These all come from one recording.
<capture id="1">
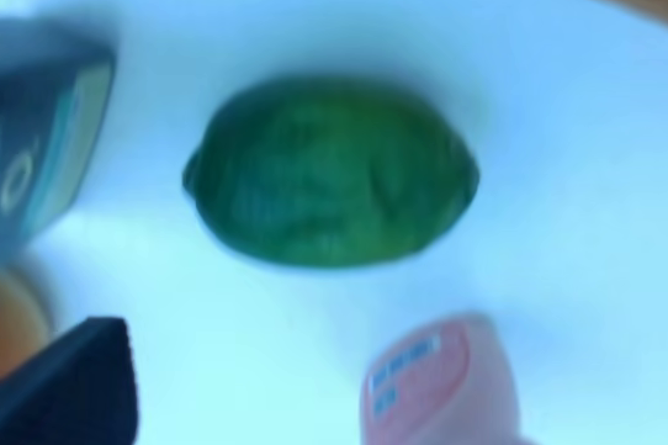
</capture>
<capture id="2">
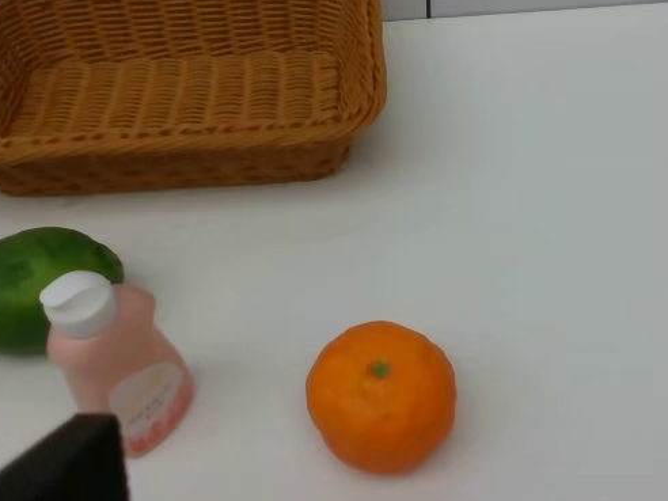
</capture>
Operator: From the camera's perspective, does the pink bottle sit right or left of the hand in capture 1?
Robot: right
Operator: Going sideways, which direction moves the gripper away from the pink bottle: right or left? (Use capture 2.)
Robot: right
